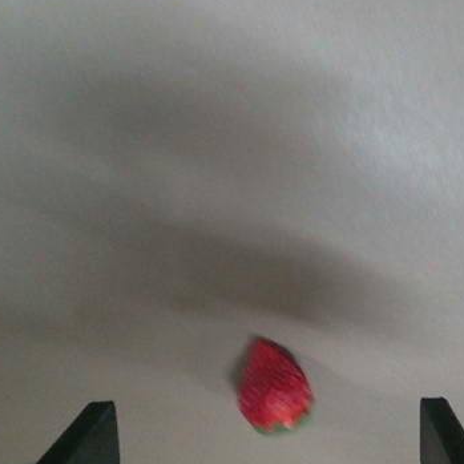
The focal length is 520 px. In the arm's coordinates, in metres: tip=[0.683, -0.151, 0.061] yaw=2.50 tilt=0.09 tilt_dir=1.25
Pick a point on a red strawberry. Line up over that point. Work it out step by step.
Red strawberry: pixel (275, 392)
Where the gripper would land: (273, 330)
Error right in the image ≈ 0.001 m
Error up in the image ≈ -0.015 m
Image right, in the arm's axes = (cos(yaw), sin(yaw)) = (cos(2.50), sin(2.50)) = (-0.801, 0.598)
Image up, in the arm's axes = (-sin(yaw), cos(yaw)) = (-0.598, -0.801)
Move = error right · image right + error up · image up = 0.001 · (-0.801, 0.598) + (-0.015) · (-0.598, -0.801) = (0.008, 0.013) m
Goal = tip + move = (0.683, -0.151) + (0.008, 0.013) = (0.691, -0.138) m
Distance to move = √(0.008² + 0.013²) = 0.015 m
Already lined up (within 0.02 m)? 0.015 < 0.02, so yes
